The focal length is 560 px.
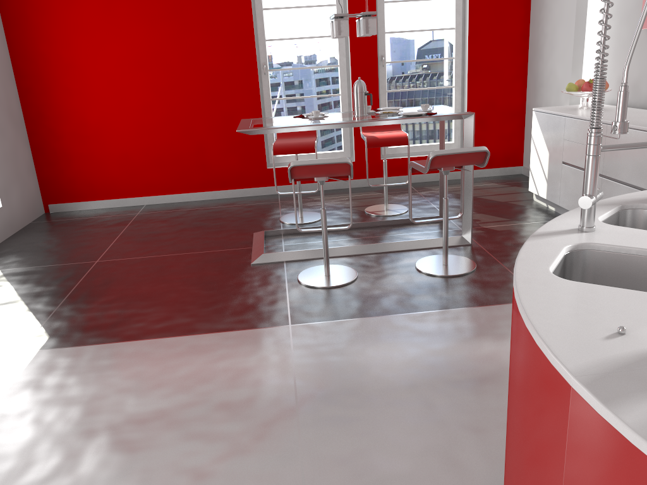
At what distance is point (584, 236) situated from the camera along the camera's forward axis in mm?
1677

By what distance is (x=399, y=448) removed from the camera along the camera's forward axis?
84.5 inches

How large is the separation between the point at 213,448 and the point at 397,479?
735 mm

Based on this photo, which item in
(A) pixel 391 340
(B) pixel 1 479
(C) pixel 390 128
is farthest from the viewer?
(C) pixel 390 128

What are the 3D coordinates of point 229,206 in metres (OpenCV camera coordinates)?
(-1.00, -0.39, 6.00)

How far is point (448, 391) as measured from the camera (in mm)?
2484

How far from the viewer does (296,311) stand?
3.38 meters

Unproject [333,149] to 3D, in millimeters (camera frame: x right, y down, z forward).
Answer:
(120, -1073, 6449)

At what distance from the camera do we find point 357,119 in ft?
13.3

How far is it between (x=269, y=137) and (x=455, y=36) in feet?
7.67

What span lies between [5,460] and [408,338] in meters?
1.90

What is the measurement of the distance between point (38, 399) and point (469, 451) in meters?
1.96

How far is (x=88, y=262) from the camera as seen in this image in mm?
4498

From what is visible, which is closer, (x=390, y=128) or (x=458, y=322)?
(x=458, y=322)

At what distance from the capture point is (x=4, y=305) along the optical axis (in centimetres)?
374

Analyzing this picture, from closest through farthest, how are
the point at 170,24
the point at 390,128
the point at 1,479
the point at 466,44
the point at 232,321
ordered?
the point at 1,479 → the point at 232,321 → the point at 390,128 → the point at 170,24 → the point at 466,44

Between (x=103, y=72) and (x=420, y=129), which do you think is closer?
(x=103, y=72)

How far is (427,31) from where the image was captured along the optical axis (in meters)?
6.15

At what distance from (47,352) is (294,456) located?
5.57ft

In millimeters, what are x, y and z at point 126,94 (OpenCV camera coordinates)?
(-2085, -1570, 5936)

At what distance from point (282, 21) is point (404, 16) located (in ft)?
4.32

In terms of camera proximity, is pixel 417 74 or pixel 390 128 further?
pixel 417 74

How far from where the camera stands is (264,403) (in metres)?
2.49
